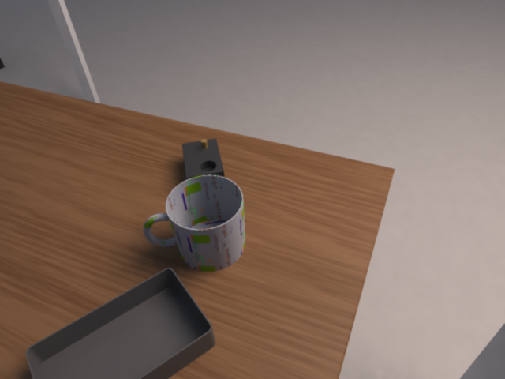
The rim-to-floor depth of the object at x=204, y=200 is 3.3in.
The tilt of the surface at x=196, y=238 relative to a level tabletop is 89 degrees.
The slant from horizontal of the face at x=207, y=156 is 1 degree.
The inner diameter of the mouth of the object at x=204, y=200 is 3.8in.
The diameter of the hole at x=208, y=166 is 1.1in.
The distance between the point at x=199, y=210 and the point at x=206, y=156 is 4.5in.
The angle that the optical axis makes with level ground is 43 degrees.
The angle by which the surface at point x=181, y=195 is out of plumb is 1 degree.
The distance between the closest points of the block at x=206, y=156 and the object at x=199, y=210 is 2.5in.
